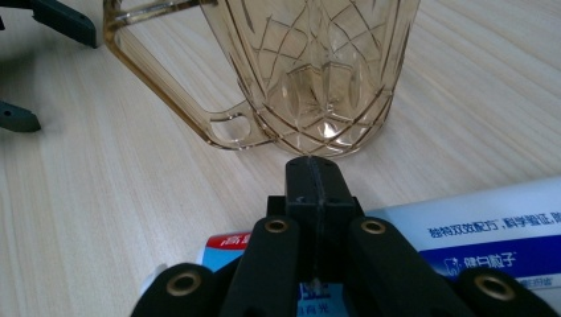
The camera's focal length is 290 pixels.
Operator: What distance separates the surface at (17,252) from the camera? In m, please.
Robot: ~0.151 metres
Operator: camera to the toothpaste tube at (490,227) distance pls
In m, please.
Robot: ~0.092 metres
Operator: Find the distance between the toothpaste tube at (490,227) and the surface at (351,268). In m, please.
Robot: ~0.055 metres
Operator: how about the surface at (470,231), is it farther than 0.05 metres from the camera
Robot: Yes
